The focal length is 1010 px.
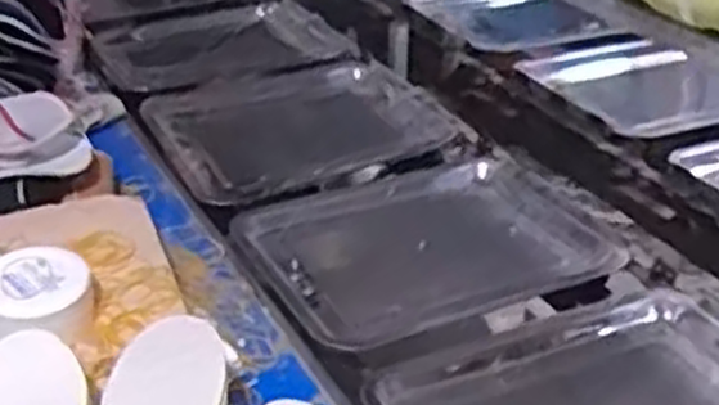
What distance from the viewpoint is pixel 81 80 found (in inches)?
61.55

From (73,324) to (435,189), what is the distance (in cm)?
49.8

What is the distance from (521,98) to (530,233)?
39.0cm

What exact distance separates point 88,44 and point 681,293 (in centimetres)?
95.7

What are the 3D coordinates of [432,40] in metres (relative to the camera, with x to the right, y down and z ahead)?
(0.099, -0.229, 1.481)

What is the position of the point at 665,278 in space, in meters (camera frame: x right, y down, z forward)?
(0.305, 0.079, 1.070)

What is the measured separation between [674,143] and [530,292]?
37.0 centimetres

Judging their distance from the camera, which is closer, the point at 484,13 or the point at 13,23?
the point at 13,23

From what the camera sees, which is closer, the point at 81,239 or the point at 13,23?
the point at 81,239

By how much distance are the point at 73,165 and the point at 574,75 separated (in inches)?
30.92

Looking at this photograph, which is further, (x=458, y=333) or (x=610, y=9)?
(x=458, y=333)

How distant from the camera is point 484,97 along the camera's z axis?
151.6cm

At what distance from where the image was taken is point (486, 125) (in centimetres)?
155.5

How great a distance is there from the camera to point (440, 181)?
1.227 meters

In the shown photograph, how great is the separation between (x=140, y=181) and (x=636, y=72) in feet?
2.530

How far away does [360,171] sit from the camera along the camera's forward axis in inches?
49.23

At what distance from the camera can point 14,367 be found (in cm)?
77.0

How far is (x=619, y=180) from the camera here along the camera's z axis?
4.244 ft

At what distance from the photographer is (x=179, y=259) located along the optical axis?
1148mm

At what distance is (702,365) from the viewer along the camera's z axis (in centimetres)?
95.2

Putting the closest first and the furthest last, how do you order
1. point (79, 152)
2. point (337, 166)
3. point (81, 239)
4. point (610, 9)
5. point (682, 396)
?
point (610, 9) → point (682, 396) → point (81, 239) → point (79, 152) → point (337, 166)

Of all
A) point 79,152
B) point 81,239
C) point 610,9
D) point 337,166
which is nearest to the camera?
point 610,9

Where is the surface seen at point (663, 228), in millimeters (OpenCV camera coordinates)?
(360, 33, 1277)
